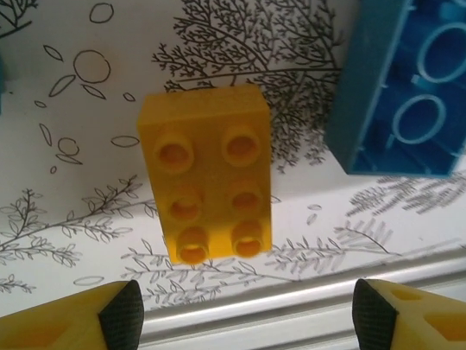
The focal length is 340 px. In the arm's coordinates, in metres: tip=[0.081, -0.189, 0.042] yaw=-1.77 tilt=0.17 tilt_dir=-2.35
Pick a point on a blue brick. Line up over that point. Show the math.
Blue brick: at (431, 54)
Spot straight below the gripper: (240, 261)
Offset right in the picture ≈ 0.046 m
Offset up in the picture ≈ 0.059 m
Picture right, in the arm's axes = (cos(yaw), sin(yaw)) = (cos(-1.77), sin(-1.77)) = (-0.198, -0.980)
Picture up, in the arm's axes = (-sin(yaw), cos(yaw)) = (0.980, -0.198)
Move = offset right × picture right + offset up × picture up = 0.046 × (-0.198, -0.980) + 0.059 × (0.980, -0.198) = (0.049, -0.057) m
New position = tip + move = (0.081, -0.189) + (0.049, -0.057) = (0.130, -0.246) m
Distance to move = √(0.049² + (-0.057)²) = 0.075 m
Lined up to begin with (within 0.02 m)? 0.075 ≥ 0.02, so no
